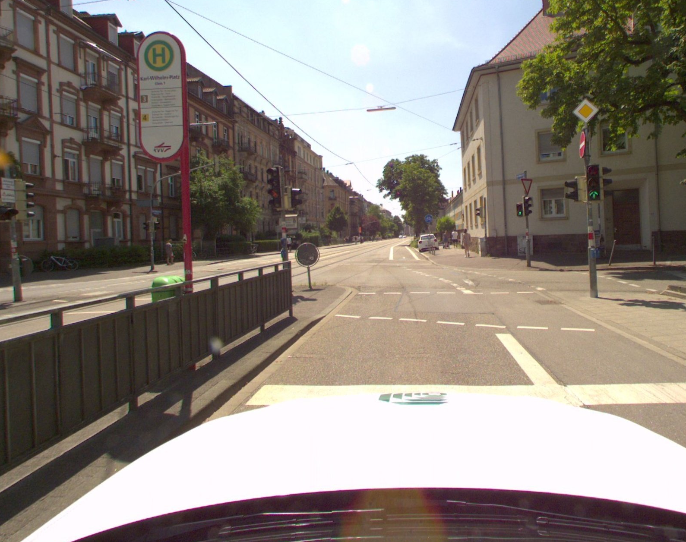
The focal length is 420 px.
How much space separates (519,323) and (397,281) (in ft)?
22.1

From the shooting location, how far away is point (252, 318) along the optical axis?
6379mm

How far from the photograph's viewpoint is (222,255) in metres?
40.7

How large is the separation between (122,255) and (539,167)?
85.8 feet

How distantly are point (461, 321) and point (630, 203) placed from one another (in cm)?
1724

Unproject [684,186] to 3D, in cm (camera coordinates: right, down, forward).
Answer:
(1555, -373, 1662)

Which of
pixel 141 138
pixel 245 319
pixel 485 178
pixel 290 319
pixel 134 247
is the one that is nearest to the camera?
pixel 141 138

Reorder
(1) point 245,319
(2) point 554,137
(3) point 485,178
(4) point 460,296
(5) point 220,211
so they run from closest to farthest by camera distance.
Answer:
1. (1) point 245,319
2. (4) point 460,296
3. (2) point 554,137
4. (3) point 485,178
5. (5) point 220,211

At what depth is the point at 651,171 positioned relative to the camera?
1741 centimetres

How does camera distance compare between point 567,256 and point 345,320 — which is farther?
point 567,256

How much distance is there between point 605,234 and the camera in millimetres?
18970

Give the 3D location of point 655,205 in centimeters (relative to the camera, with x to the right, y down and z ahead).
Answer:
(1472, -299, 1748)

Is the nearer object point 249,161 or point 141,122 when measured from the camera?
point 141,122

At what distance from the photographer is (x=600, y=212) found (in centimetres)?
1701

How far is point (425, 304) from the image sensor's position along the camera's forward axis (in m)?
9.21

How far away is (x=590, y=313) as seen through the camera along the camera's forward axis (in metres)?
7.35

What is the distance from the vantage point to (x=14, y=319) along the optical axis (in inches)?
111

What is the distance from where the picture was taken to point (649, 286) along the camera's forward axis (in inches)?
386

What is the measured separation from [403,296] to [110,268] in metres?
24.1

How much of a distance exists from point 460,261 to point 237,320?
17923mm

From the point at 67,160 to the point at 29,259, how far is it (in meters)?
6.93

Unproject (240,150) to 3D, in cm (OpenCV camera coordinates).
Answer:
(-1219, -1478, 5318)

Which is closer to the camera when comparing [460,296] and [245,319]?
[245,319]
